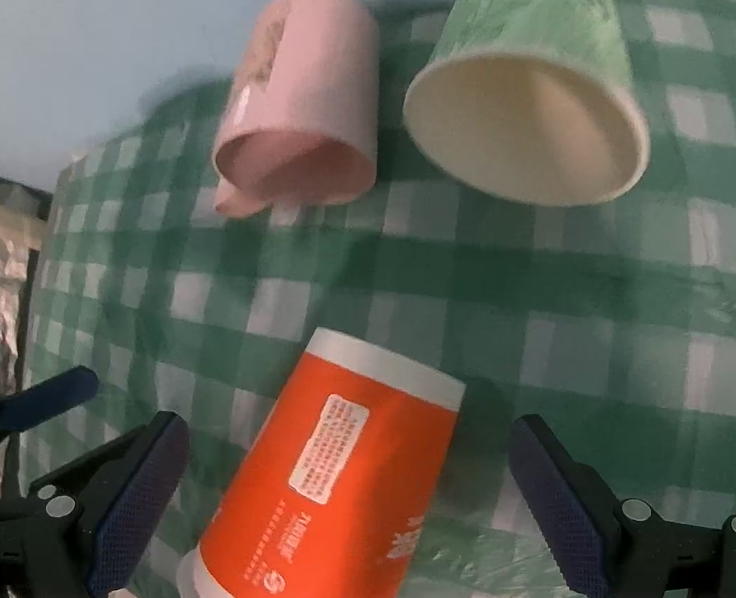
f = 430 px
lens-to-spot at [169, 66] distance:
26.6 centimeters
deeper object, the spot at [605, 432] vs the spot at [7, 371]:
The spot at [7, 371]
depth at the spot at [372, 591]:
11.5 centimeters
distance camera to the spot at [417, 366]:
13.0 centimeters
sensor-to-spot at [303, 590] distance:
10.7 centimeters
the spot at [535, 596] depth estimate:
13.6 centimeters
